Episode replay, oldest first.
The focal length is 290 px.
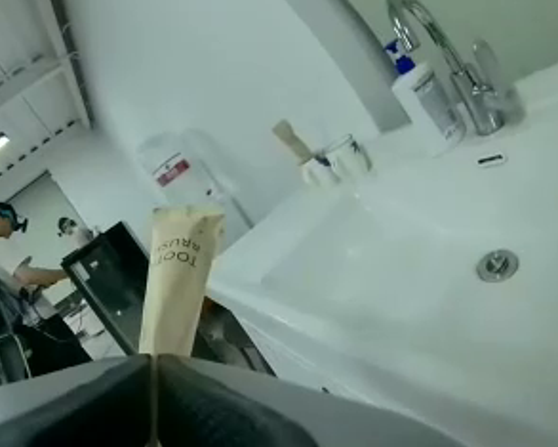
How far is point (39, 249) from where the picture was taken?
301 centimetres
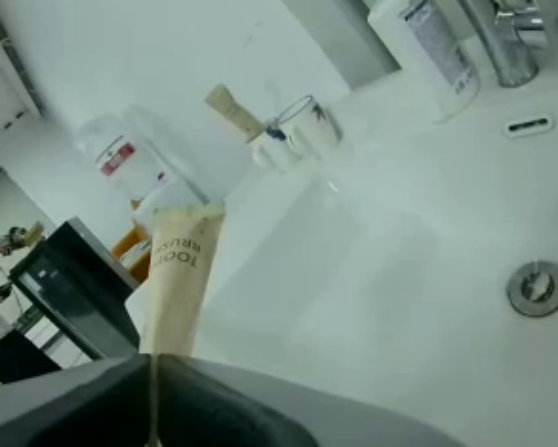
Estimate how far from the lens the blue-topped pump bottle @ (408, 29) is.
27 centimetres
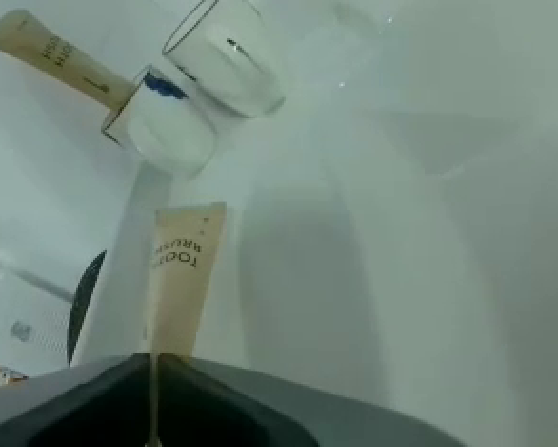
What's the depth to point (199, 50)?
18 centimetres
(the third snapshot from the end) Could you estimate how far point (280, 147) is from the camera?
101 centimetres
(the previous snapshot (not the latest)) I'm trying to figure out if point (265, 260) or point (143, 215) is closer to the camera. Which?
Point (265, 260)
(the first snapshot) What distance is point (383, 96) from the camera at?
71 centimetres
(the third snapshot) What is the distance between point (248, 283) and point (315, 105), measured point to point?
13 centimetres
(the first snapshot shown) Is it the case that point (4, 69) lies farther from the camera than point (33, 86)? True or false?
False
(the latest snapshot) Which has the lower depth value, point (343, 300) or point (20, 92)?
Point (343, 300)
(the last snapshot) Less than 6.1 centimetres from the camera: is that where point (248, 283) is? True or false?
False
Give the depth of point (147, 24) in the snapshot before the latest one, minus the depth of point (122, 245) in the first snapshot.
-66 centimetres
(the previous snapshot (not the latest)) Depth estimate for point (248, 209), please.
52 centimetres
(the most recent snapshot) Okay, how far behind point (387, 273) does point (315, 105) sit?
8 centimetres
